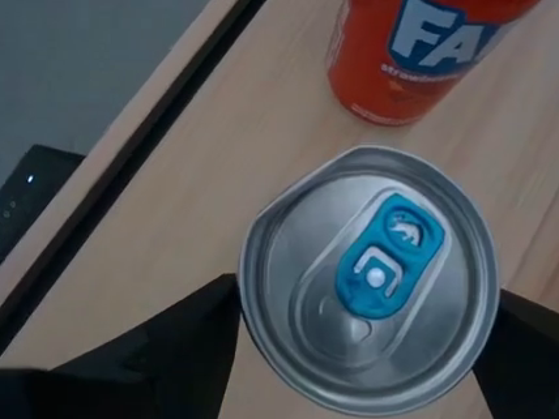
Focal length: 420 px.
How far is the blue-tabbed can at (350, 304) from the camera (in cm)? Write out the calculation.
Actual span ≈ 5.0 cm
Endpoints: (275, 369), (470, 202)
Span in pixels = √((470 − 275)² + (369 − 202)²) = 257 px
Distance from the camera = focal length × actual span / span in pixels = 420 × 5.0 / 257 = 8.2 cm
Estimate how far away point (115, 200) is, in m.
0.217
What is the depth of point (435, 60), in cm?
15.5
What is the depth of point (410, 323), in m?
0.083
